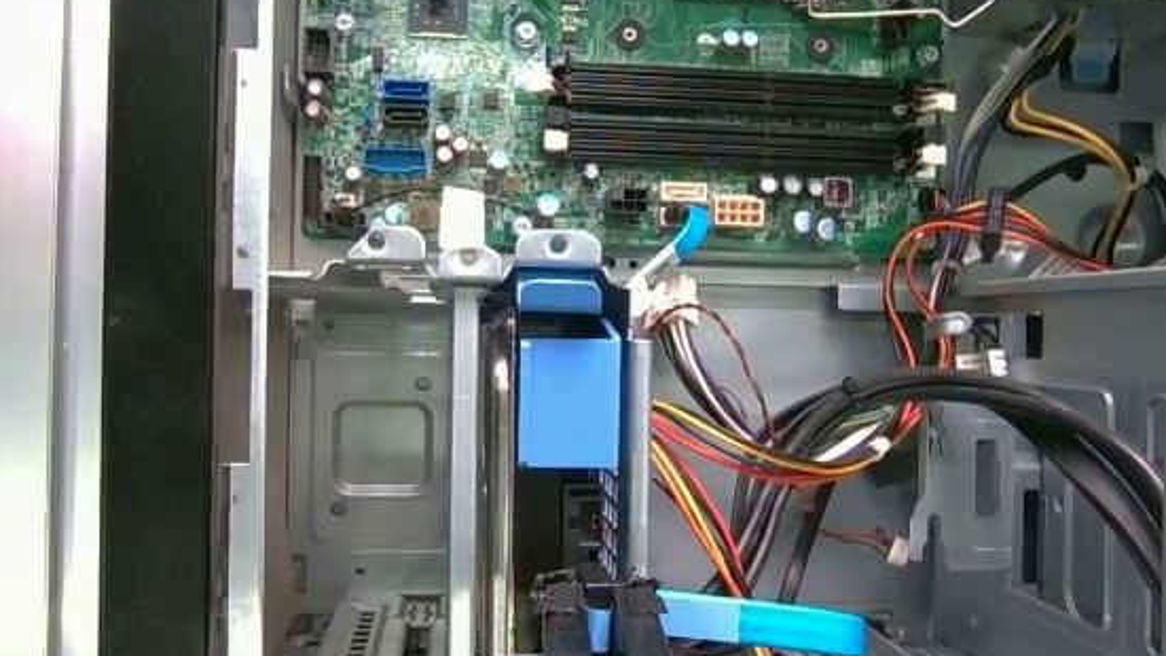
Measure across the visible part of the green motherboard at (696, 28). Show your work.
Physical size ≈ 24.2 cm
Edge pixels: (305, 28), (938, 28)
Size in pixels = 938 - 305 = 633 px
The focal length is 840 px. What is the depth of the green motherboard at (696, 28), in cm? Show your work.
Distance = focal length * physical size / size in pixels = 840 * 24.2 / 633 = 32.1 cm
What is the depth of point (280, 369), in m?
0.299
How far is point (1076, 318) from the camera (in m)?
0.257
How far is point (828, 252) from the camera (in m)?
0.325
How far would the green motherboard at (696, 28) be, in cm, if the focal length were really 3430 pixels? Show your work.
Distance = focal length * physical size / size in pixels = 3430 * 24.2 / 633 = 131.1 cm
